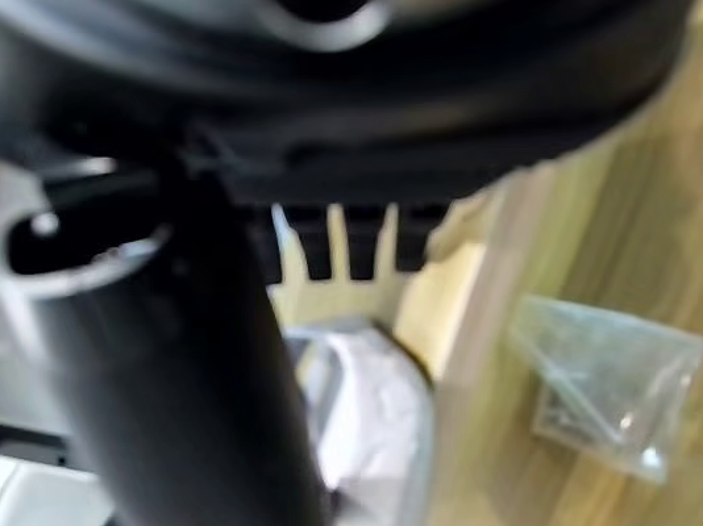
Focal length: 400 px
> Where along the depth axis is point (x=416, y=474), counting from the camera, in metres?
Roughly 0.162 m.
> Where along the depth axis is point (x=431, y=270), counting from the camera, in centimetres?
Estimated at 16.8 cm.
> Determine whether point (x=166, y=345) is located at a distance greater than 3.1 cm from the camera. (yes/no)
Yes
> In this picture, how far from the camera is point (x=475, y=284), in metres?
Approximately 0.149 m.
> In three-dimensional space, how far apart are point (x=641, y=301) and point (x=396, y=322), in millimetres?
About 161 mm.
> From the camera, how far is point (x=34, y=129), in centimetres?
I'd estimate 5.8 cm.
